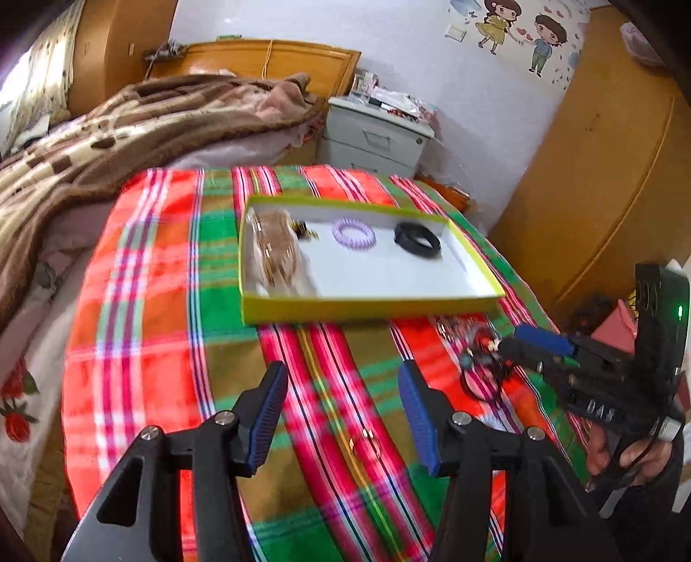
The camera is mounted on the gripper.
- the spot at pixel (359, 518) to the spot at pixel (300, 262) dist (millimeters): 223
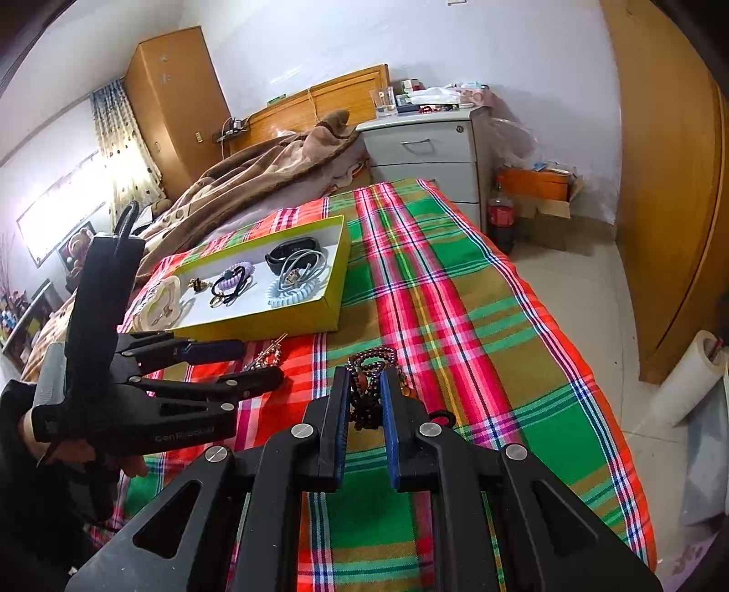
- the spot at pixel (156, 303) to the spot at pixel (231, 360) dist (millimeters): 165
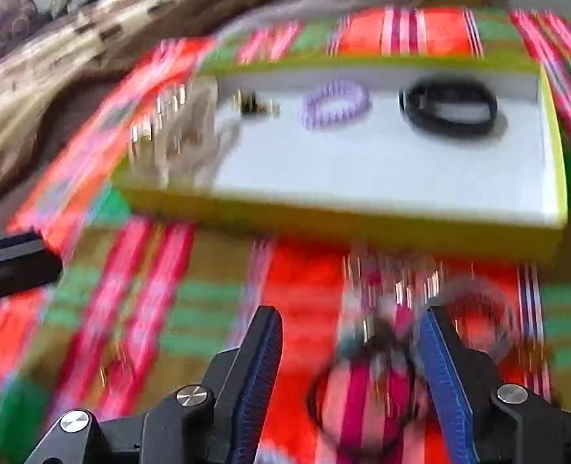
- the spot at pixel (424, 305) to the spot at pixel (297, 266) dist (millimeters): 68
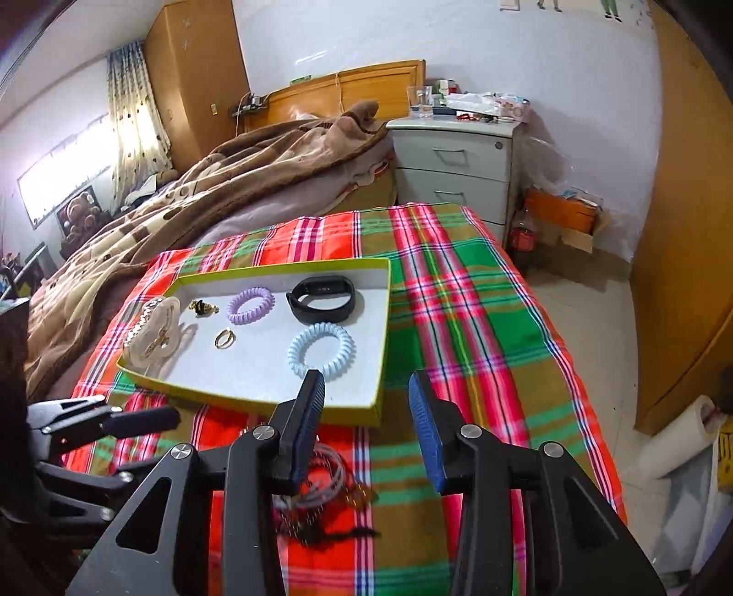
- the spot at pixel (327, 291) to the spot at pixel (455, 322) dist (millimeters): 126
